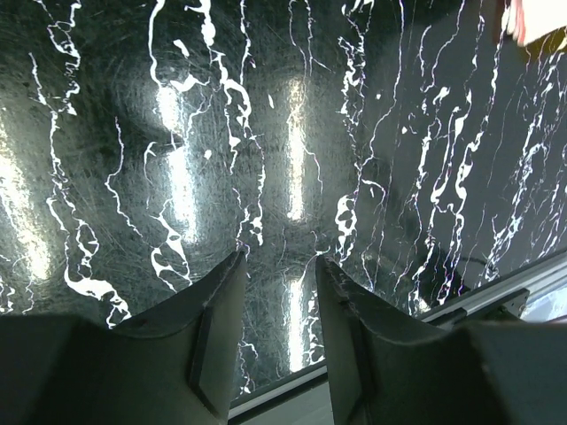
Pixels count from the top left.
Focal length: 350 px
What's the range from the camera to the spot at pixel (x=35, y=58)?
17.8 cm
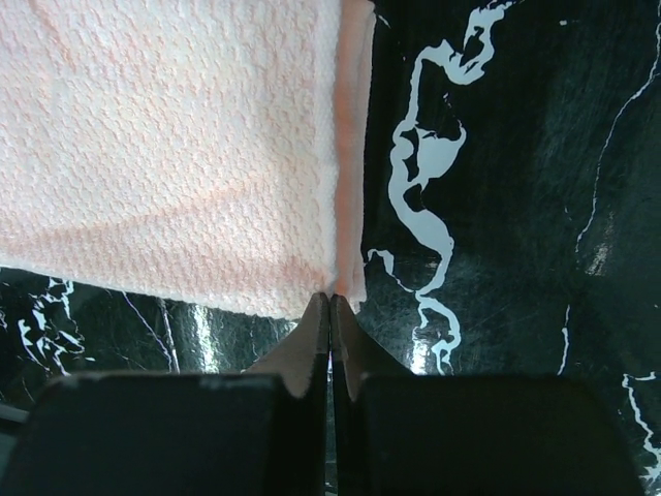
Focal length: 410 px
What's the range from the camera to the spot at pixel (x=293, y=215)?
14.3 cm
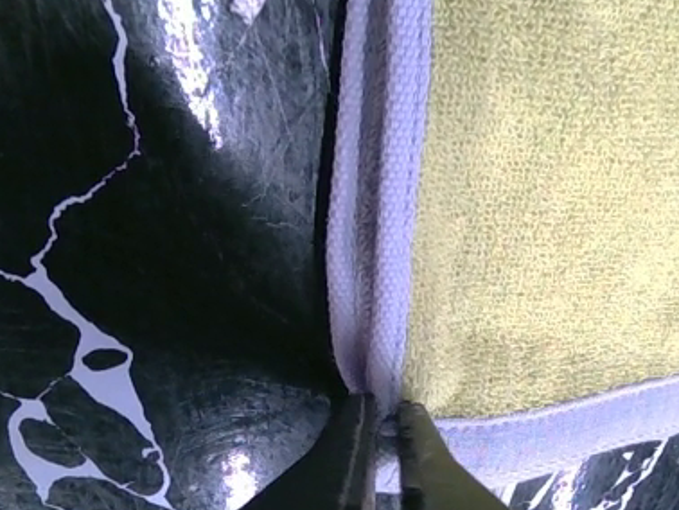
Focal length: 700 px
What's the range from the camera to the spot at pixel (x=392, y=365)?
14.3 cm
